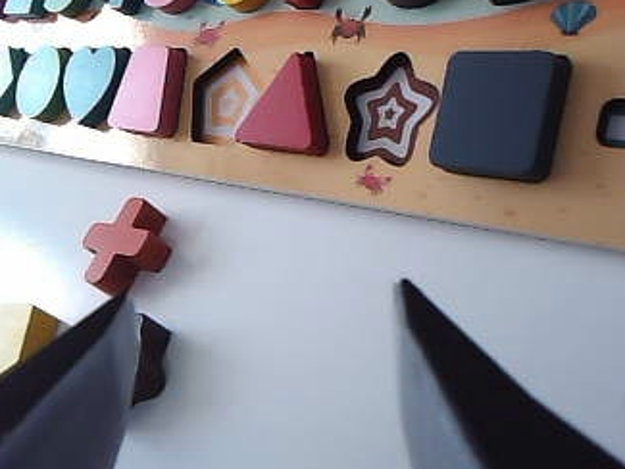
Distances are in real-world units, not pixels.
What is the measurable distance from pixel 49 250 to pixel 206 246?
0.081 metres

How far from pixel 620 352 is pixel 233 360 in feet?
0.361

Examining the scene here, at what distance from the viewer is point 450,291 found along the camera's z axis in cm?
22.7

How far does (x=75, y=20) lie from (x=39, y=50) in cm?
2.1

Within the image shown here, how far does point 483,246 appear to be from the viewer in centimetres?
22.9

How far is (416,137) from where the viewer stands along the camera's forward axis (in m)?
0.249

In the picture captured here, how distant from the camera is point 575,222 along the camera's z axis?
0.210 m

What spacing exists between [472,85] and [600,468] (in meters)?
0.159

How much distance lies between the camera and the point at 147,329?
27.1cm

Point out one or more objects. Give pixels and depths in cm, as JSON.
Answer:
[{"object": "cube", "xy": [499, 114], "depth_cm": 21.9}]

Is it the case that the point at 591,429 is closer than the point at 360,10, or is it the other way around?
the point at 591,429

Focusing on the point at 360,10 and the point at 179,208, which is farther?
the point at 179,208

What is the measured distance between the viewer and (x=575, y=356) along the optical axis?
202mm

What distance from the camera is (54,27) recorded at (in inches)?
15.17

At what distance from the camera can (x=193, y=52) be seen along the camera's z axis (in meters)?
0.315

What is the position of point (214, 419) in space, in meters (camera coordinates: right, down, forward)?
(-0.027, 0.052, 0.251)

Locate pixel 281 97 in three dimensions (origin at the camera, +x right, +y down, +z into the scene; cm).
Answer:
(-1.0, -4.3, 27.1)

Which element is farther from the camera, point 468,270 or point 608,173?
point 468,270
